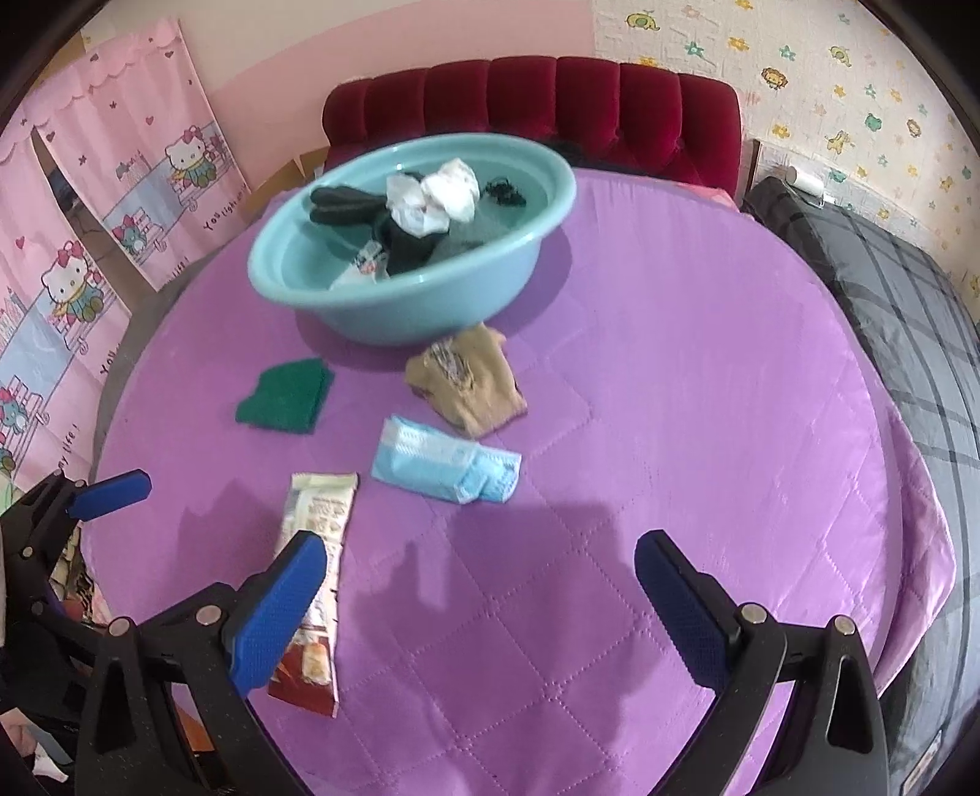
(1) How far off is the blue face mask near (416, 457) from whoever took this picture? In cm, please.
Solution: roughly 21.4 cm
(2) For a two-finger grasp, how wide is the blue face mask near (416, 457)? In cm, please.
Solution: roughly 3.5 cm
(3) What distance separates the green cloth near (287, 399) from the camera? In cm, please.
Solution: roughly 26.7 cm
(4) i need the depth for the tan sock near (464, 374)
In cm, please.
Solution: roughly 22.4 cm
